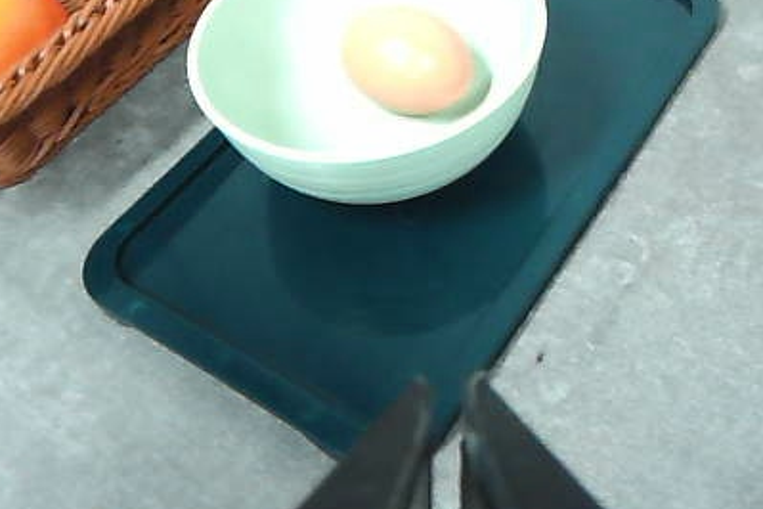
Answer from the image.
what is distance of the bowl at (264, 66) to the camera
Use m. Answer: Depth: 0.355 m.
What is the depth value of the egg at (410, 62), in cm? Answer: Looks like 34.0 cm.
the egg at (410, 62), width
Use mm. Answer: roughly 54 mm
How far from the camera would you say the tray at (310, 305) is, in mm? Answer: It's about 319 mm away.
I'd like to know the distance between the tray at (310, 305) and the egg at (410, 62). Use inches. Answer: Best guess: 4.0 in.
